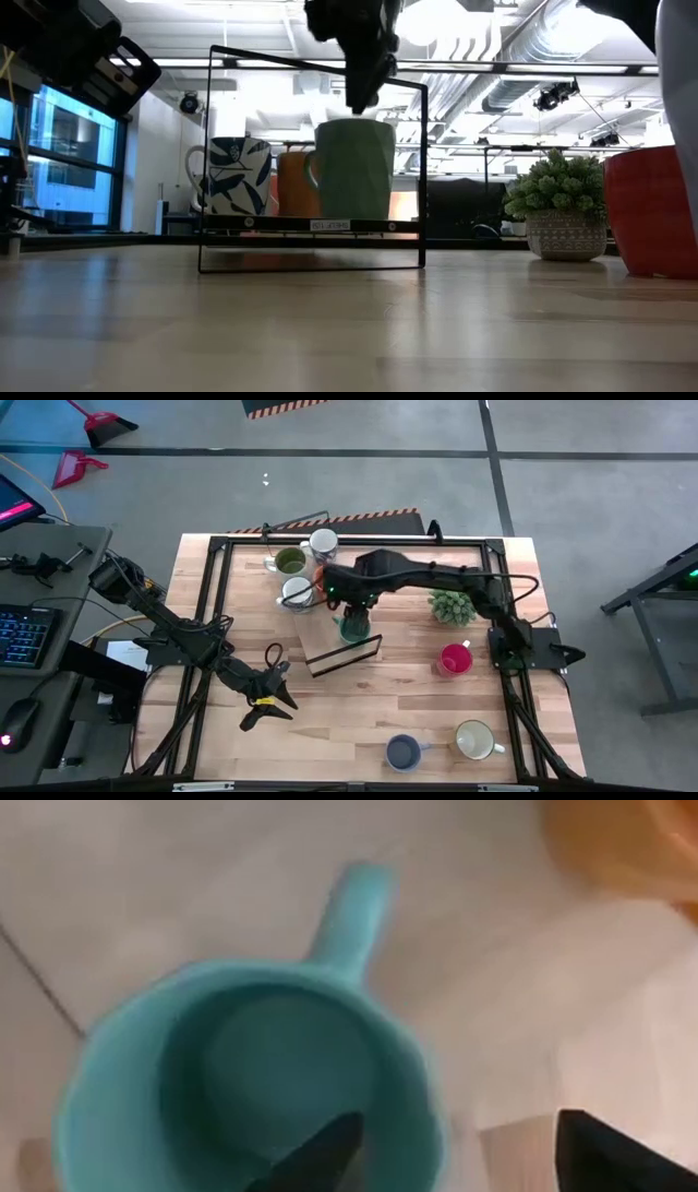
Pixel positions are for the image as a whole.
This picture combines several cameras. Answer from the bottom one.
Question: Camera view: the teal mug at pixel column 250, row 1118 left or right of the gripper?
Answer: I'm going with left.

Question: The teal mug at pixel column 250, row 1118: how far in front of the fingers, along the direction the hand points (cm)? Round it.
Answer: That'd be 8 centimeters.

